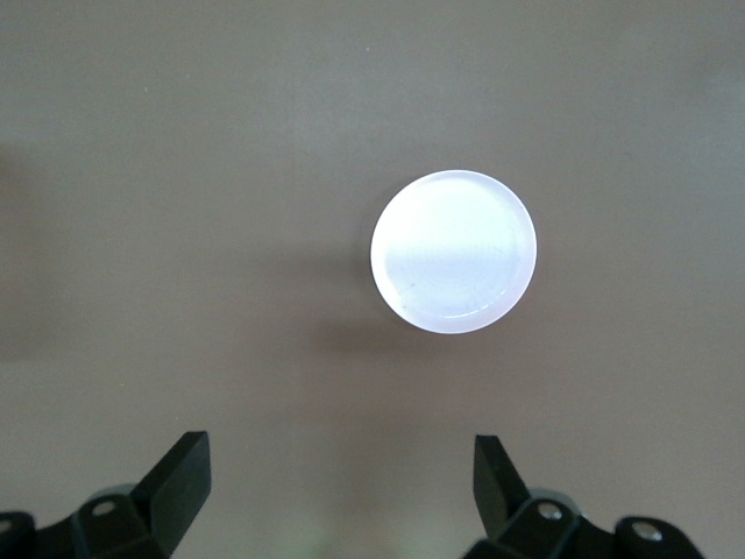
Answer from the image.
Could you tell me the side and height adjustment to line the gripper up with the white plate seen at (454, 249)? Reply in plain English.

Approximately 10.4 centimeters to the right and 5.5 centimeters up.

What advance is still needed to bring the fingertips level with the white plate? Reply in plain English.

It's 35.5 centimeters.

